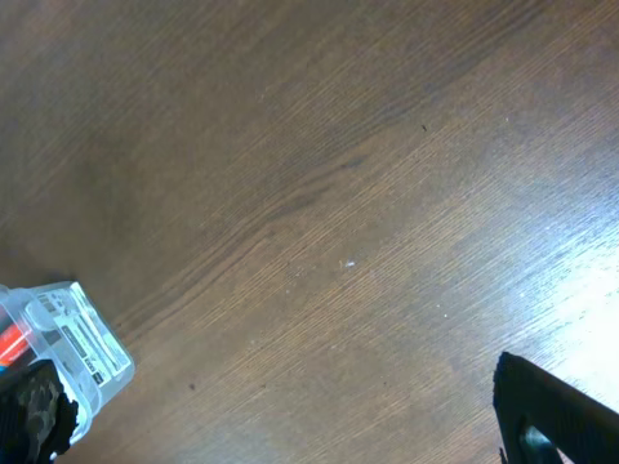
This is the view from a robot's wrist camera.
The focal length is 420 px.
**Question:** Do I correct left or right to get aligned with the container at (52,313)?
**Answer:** Left

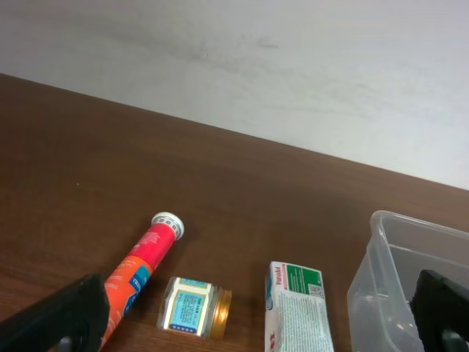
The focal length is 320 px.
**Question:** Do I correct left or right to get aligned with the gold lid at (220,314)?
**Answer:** Left

